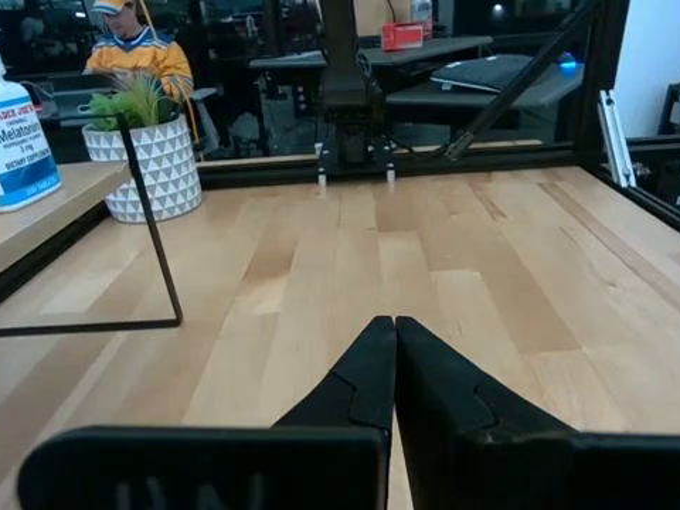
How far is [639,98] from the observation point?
2693mm

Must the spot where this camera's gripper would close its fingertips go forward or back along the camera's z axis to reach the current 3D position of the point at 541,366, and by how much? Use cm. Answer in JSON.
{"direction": "forward", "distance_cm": 21.3}

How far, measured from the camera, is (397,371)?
86mm

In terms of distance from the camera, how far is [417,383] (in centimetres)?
7.8

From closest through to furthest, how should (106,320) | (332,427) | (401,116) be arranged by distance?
1. (332,427)
2. (106,320)
3. (401,116)

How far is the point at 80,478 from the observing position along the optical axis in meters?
0.04

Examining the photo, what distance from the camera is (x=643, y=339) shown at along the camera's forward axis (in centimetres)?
33.8

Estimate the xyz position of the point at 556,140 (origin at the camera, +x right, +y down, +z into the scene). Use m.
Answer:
(0.368, -0.194, 0.770)

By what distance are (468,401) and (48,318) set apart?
0.47 m

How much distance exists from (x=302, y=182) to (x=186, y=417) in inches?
19.42

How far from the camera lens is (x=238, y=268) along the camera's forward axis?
495mm

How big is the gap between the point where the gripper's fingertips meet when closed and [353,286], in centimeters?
33.2

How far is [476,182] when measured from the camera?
0.68 meters

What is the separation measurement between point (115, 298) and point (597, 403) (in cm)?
42.6

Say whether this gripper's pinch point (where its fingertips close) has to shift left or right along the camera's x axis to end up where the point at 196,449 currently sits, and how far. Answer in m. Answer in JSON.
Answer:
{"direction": "left", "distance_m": 0.024}

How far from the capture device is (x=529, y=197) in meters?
0.61

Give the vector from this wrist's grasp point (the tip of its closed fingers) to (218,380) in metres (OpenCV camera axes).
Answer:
(-0.102, 0.072, 0.229)

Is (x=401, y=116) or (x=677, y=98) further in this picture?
(x=677, y=98)

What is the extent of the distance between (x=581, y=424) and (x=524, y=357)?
6.5cm

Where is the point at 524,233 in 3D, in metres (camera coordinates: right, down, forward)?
(0.211, -0.025, 0.516)

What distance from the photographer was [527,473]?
0.04 metres

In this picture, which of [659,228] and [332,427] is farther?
[659,228]

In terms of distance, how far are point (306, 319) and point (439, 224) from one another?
0.24 meters

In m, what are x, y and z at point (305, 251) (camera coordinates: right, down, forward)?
(-0.039, -0.004, 0.517)

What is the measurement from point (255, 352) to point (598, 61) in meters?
0.63

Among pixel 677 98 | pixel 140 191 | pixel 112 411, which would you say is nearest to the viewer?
pixel 112 411

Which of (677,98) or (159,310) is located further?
(677,98)
